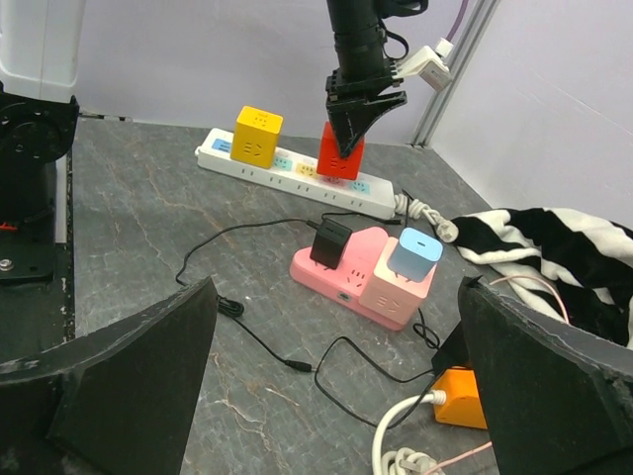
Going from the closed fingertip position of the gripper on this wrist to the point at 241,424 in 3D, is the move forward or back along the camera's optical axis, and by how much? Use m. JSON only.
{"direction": "forward", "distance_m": 0.211}

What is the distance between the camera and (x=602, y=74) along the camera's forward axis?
0.658 m

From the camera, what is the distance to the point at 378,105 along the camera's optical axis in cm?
52.3

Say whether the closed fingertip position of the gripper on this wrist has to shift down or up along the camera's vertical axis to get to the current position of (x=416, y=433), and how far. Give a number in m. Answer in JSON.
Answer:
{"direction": "down", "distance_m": 0.168}

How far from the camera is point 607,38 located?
0.647 m

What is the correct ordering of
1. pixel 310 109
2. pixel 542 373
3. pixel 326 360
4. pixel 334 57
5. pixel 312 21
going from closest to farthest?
pixel 542 373 < pixel 326 360 < pixel 312 21 < pixel 334 57 < pixel 310 109

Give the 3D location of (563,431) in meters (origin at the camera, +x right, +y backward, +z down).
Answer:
(0.047, -0.077, 0.037)

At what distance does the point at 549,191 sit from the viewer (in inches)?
29.22

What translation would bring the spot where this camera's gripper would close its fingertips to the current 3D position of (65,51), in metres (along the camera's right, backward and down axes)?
(-0.211, -0.210, -0.169)

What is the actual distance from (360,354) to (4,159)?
37.7 centimetres

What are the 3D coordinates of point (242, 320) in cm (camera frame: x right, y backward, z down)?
(-7.5, -44.3, 8.5)

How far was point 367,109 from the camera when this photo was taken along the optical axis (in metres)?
0.530

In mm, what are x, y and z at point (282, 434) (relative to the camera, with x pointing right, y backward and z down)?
(-28, -362, 167)

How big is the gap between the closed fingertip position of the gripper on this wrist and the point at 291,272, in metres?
0.358

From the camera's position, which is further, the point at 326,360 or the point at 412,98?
the point at 412,98

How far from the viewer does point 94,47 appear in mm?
668

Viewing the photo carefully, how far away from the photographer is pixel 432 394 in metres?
0.389

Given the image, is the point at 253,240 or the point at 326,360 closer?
the point at 326,360

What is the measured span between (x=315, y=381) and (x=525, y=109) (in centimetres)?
66.5

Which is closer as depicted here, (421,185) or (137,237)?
(137,237)

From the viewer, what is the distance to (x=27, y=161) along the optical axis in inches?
15.56

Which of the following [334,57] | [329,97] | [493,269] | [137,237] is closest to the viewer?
[137,237]

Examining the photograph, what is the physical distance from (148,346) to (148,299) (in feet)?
1.170

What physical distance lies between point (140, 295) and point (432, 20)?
742 mm

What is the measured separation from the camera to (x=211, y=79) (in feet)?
2.482

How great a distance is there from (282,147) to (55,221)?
38.2 centimetres

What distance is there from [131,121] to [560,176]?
74.4cm
